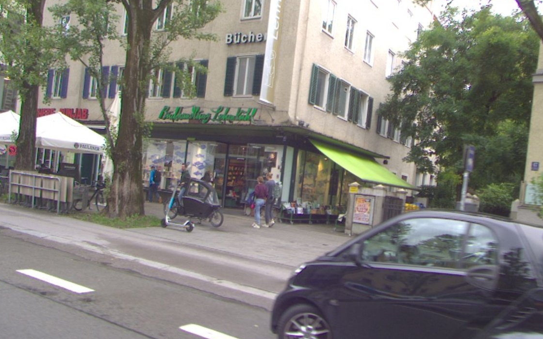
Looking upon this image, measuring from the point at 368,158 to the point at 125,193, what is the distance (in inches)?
502

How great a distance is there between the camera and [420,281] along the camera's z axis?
146 inches

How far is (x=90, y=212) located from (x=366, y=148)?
1450cm

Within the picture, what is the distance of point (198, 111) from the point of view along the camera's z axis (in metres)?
20.4

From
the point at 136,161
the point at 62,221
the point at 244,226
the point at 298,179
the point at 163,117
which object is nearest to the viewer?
the point at 62,221

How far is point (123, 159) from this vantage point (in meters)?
14.1

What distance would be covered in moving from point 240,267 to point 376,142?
18.6 meters

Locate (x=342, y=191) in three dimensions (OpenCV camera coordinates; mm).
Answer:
(3515, 1031, 23237)

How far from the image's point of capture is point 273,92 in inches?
755

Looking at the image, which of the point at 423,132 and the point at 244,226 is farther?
the point at 423,132

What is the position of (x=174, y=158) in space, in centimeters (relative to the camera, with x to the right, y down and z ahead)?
(-456, -48, 2319)

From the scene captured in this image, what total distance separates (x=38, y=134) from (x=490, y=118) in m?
18.5

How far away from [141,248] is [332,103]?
13569mm

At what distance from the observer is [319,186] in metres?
21.7

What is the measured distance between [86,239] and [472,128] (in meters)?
17.5

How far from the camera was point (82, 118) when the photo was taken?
2479 centimetres

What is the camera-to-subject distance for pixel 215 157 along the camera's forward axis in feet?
71.1

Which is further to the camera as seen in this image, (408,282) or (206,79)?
(206,79)

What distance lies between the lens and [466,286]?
355cm

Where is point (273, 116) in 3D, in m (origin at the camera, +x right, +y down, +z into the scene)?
(0.12, -2.04, 19.33)

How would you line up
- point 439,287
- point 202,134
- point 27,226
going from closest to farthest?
point 439,287 < point 27,226 < point 202,134

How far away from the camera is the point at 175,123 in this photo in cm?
2110

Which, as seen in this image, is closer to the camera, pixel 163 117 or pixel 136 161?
pixel 136 161
